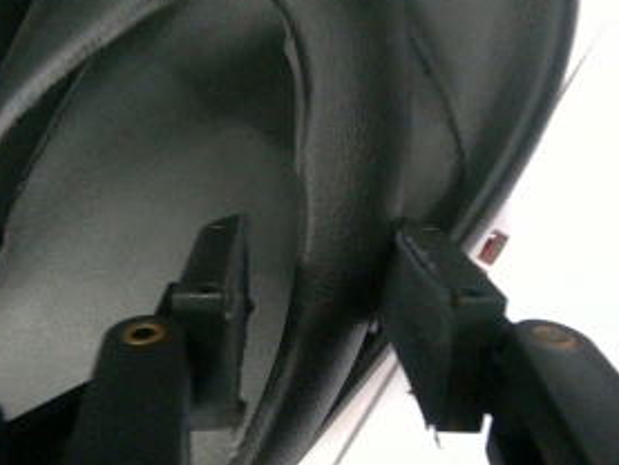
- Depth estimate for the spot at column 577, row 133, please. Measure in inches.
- The depth is 12.5 inches.
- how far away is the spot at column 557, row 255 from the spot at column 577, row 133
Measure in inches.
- ~3.1 inches
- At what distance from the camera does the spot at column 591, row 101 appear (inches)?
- I'd estimate 12.5 inches.
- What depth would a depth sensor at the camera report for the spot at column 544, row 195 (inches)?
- The camera is 12.6 inches from the spot at column 544, row 195.
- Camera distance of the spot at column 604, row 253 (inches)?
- 12.7 inches or so.
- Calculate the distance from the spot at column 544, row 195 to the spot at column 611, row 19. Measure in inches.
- Approximately 4.7 inches.
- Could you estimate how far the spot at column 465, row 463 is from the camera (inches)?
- It's roughly 12.7 inches from the lens.
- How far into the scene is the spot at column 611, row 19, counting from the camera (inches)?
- Around 12.6 inches.
